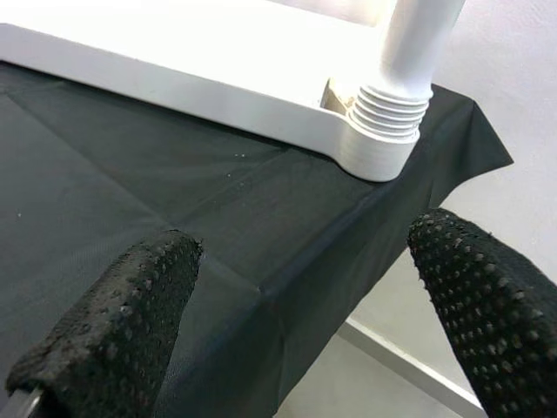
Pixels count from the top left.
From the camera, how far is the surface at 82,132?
27.3 cm
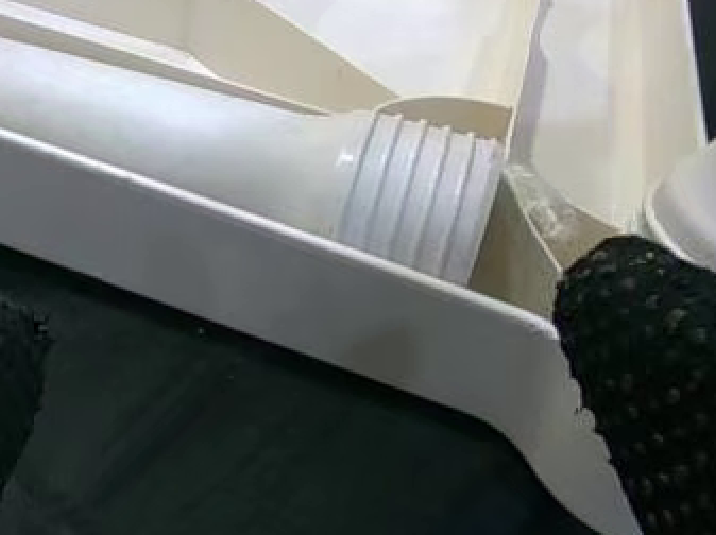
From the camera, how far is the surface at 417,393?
19.1 cm
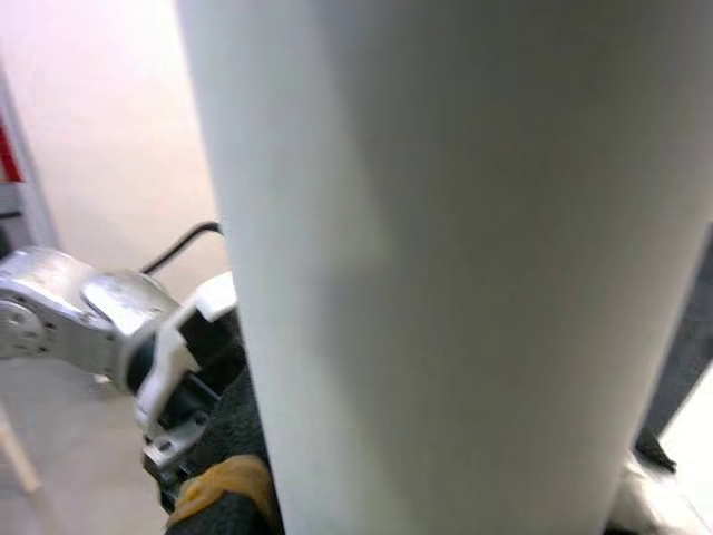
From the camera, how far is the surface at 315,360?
5.2 cm
